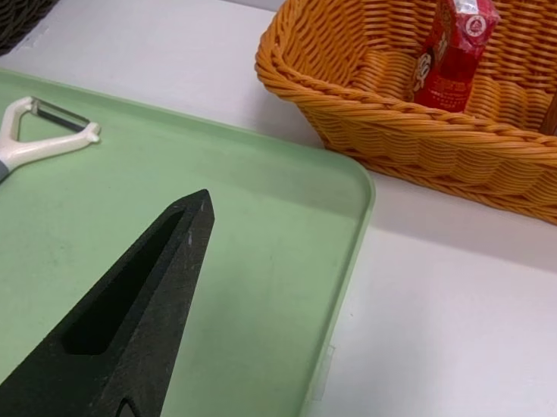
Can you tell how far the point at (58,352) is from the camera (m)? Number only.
0.079
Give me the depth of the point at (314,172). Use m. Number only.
0.340
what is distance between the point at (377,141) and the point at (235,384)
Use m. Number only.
0.160
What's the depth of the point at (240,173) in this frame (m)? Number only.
0.344
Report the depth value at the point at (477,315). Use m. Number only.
0.275
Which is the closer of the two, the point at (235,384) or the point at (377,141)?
point at (235,384)
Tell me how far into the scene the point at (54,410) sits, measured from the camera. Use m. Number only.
0.070
